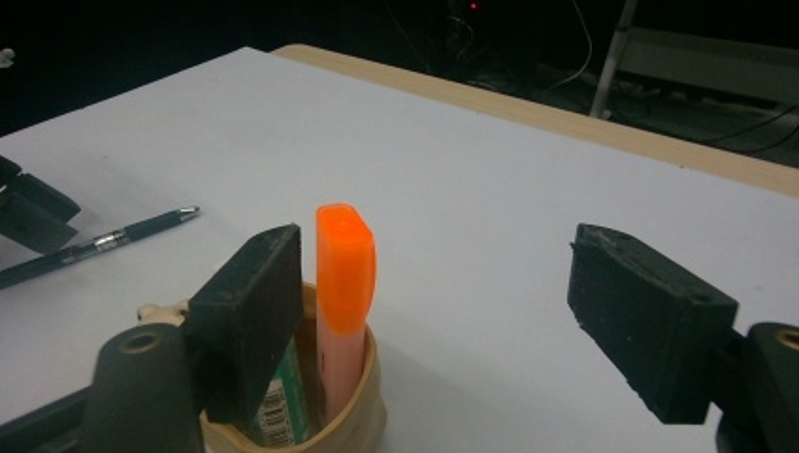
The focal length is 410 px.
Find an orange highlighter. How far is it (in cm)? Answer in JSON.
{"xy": [345, 240], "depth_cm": 12.6}
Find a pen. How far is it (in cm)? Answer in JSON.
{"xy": [48, 263], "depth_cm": 28.8}
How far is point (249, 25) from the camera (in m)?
1.378
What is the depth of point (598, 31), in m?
1.368
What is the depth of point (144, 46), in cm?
111.3
